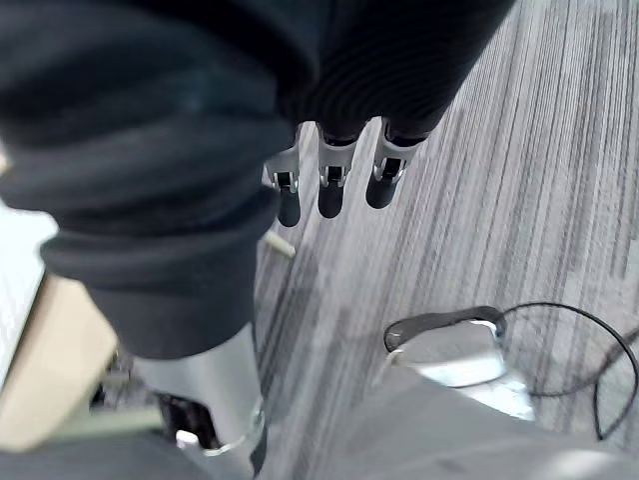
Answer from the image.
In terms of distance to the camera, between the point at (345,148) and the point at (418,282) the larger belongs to the point at (418,282).
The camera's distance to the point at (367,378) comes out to 595mm.
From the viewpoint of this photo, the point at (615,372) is 464mm away.
